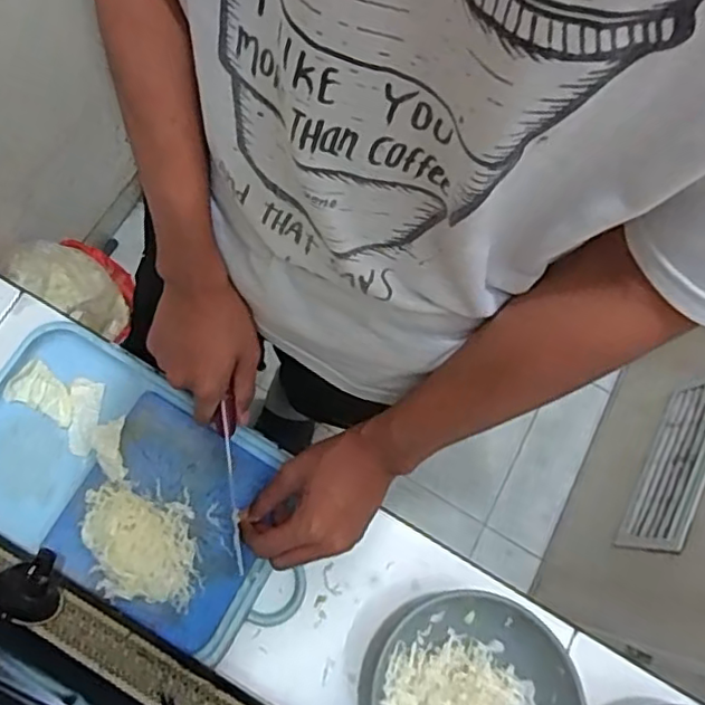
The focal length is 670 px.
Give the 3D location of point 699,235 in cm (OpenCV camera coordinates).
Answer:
(14.8, -5.4, 31.6)

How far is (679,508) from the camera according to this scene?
44.97 inches

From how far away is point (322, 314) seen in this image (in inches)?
19.88

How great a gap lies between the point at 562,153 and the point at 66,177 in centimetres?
110.6

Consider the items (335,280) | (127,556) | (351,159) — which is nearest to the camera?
(351,159)

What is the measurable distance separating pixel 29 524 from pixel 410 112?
19.55 inches

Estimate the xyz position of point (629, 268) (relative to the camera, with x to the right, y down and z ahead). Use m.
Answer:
(0.138, -0.046, 0.367)

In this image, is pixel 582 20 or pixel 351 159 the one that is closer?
pixel 582 20

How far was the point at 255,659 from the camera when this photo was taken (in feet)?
1.966

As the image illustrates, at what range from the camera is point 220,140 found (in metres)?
0.416

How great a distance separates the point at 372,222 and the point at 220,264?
163 mm

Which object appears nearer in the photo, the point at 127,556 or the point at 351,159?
the point at 351,159

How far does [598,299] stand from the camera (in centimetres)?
40.0

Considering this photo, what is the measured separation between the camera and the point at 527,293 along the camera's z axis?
445 mm

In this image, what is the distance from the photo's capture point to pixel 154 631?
570 millimetres

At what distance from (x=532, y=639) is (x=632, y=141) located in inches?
17.42

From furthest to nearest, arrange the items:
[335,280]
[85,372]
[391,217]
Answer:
[85,372] → [335,280] → [391,217]

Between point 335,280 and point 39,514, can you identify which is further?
point 39,514

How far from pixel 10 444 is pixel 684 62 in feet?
1.955

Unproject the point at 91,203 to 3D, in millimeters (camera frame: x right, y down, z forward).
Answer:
(-551, -314, 1314)

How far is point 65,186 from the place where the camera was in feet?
3.906

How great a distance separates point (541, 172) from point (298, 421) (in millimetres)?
1160

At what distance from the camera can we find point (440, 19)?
0.881ft
